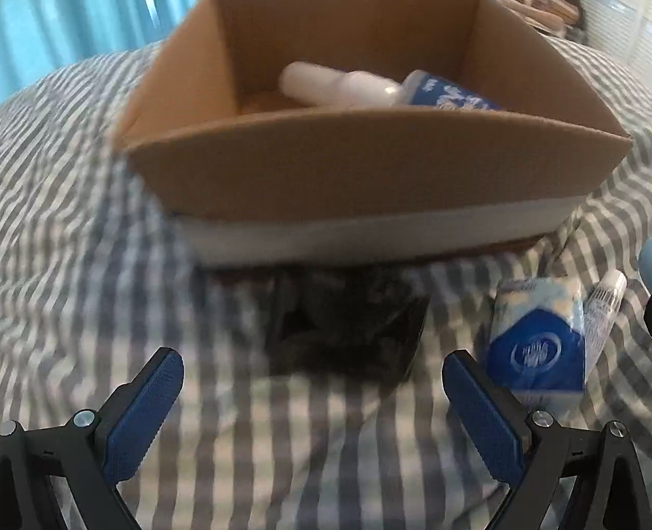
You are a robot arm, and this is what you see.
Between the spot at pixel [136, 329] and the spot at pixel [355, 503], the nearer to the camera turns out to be the spot at pixel [355, 503].
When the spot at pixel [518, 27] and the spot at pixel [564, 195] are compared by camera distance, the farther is the spot at pixel [518, 27].
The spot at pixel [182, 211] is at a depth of 0.104 m.
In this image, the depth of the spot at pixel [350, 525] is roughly 0.103 m.
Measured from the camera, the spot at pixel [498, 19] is 0.160 m away.
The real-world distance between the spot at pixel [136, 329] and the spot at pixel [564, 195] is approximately 0.231 m.
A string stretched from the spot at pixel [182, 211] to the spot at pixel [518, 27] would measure 0.242 m.
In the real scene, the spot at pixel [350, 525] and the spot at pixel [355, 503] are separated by 0.011 m, point to point.
